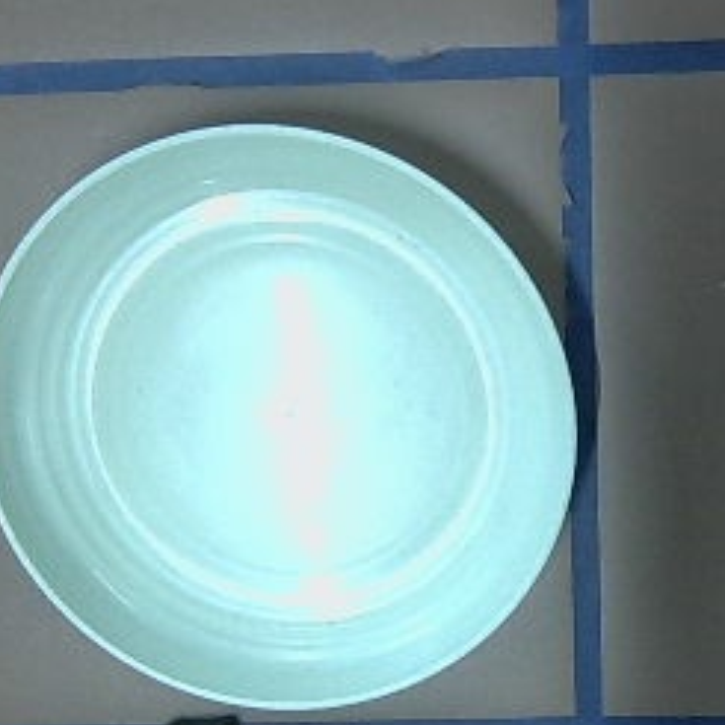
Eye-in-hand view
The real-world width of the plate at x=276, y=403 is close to 20.0 cm.
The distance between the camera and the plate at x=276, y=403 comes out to 47.1 cm.
